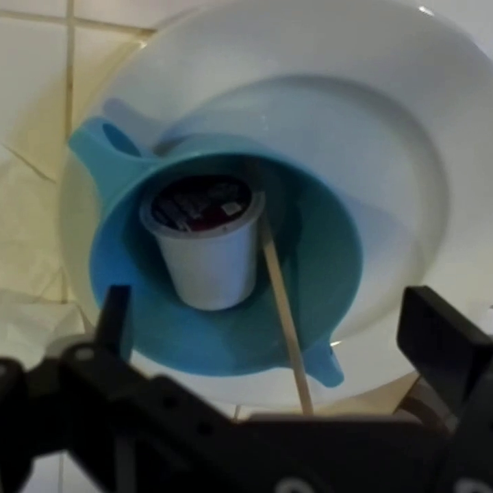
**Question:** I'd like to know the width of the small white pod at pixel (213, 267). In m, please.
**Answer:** Around 0.043 m across.

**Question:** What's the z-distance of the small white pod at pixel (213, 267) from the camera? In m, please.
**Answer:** Somewhere near 0.195 m.

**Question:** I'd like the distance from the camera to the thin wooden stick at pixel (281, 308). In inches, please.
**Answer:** Roughly 7.8 in.

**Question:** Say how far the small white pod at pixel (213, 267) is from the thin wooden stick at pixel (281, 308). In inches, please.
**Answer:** 1.2 in or so.

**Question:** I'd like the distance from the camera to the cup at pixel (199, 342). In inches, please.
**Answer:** Somewhere near 8.2 in.

